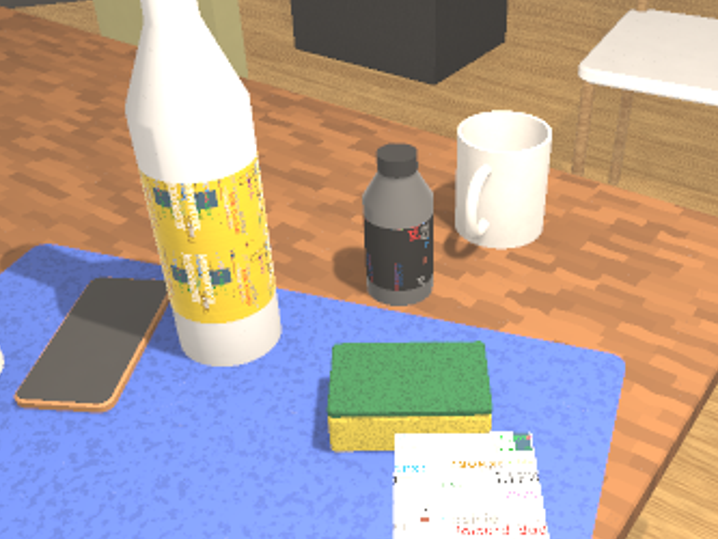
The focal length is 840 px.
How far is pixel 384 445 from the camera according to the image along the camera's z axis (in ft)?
1.741

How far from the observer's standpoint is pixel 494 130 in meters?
0.741

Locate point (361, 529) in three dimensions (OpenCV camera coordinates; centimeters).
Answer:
(0.1, 15.3, 48.6)

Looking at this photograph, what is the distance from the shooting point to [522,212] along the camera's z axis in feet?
2.308

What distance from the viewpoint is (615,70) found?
5.638ft

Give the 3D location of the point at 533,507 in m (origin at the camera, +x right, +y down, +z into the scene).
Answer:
(0.075, 0.103, 0.351)

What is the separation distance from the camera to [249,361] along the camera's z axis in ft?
2.016

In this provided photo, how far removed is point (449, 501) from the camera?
1.171 feet

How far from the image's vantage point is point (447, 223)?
2.491 feet

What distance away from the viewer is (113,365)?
60.7 cm

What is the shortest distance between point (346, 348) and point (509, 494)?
0.224 meters

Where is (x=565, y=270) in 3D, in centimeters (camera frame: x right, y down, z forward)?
(17.2, 0.1, 69.1)

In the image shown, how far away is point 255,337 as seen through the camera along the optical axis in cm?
60.7
